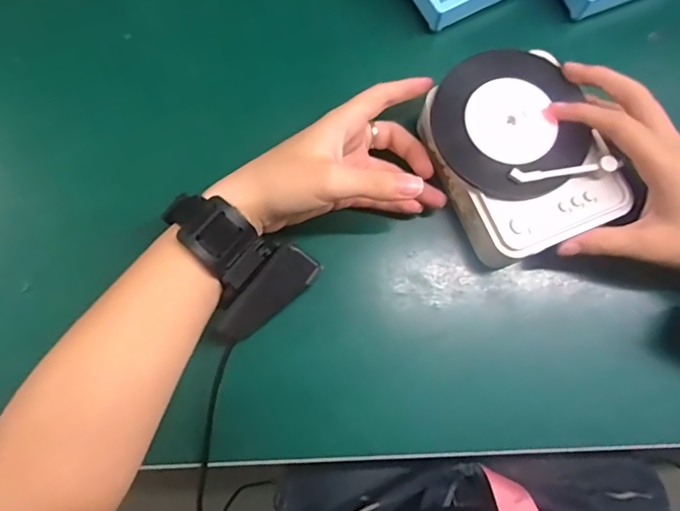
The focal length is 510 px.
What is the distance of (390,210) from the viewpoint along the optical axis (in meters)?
0.35

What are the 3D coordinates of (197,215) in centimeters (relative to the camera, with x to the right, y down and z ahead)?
(-8.2, -2.4, 29.3)

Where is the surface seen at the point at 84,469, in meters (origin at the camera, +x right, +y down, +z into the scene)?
(-0.142, 0.117, 0.298)

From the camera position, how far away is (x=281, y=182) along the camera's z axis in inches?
11.34

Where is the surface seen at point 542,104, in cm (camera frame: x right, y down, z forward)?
(13.2, -9.9, 32.3)

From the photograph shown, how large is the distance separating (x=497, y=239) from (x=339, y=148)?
113 mm

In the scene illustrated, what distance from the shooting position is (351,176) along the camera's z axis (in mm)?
286

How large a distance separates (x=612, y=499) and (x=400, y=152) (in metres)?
0.33

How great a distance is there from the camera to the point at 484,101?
32.4 centimetres

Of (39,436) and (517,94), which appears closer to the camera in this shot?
(39,436)

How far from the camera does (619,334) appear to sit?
0.37 metres

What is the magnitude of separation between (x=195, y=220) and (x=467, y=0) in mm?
258

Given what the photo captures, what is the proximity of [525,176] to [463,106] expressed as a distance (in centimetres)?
6.1

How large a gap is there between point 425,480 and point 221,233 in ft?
0.92

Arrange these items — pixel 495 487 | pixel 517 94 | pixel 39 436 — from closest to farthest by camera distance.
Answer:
pixel 39 436 < pixel 517 94 < pixel 495 487

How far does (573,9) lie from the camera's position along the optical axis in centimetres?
38.0

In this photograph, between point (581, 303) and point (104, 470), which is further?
point (581, 303)

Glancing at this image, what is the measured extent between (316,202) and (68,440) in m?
0.19

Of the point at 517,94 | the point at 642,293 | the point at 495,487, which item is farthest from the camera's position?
the point at 495,487

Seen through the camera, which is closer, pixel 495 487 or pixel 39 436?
pixel 39 436

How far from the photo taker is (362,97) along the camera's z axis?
0.32m

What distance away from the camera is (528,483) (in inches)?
17.12

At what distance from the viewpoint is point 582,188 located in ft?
1.05
